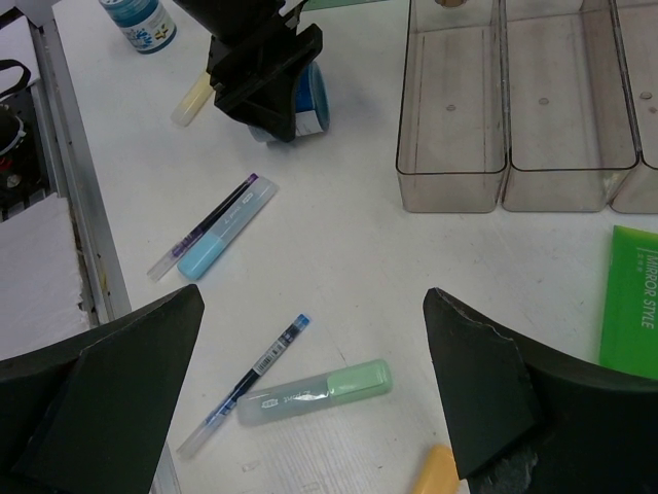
Please estimate how far the green highlighter at (319, 390) lies from point (475, 65). 340 millimeters
What is the Euclidean distance between the blue pen at (247, 381) and point (183, 232)? 168 millimeters
Give the depth of the blue pen at (247, 381) relative to the camera. 317 millimeters
